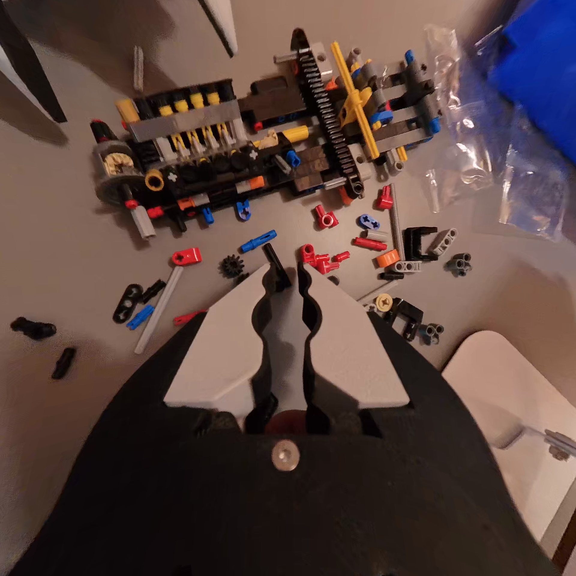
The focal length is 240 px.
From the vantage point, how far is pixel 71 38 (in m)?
0.13

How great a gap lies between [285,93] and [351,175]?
0.07 metres

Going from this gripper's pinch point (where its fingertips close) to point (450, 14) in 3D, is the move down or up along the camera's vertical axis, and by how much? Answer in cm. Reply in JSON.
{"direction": "up", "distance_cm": 19.1}

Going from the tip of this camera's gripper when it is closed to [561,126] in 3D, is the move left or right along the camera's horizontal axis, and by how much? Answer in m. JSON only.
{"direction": "right", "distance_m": 0.212}

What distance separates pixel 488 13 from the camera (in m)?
0.19

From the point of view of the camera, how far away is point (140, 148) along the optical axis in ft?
0.40

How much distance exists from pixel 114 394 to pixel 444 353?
0.737 feet

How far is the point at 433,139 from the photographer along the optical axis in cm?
18.0

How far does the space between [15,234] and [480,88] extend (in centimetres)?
32.1

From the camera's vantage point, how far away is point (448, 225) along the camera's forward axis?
0.606ft

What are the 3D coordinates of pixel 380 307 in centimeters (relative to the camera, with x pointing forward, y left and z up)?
(17.0, -6.5, -1.4)

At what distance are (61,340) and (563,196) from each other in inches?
14.83

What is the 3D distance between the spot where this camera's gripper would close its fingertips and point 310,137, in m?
0.09

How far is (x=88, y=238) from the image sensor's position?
13.5 cm

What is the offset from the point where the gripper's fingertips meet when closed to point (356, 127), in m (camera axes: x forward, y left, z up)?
(0.003, -0.044, 0.088)

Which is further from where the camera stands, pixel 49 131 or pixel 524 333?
pixel 524 333

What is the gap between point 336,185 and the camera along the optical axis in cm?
14.5

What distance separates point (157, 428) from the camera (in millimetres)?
57

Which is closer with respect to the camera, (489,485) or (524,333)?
(489,485)

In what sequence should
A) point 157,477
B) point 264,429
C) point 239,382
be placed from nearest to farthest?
point 157,477 < point 239,382 < point 264,429

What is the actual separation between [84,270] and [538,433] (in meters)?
0.34

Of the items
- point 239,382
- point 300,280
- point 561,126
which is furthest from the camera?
point 561,126

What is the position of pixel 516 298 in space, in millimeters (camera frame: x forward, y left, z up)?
(199, -188, -9)

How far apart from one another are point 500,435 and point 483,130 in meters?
0.24

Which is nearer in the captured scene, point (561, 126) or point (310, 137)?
point (310, 137)

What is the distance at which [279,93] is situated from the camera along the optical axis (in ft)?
0.49

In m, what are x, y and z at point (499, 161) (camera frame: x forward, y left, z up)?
(0.190, -0.166, 0.099)
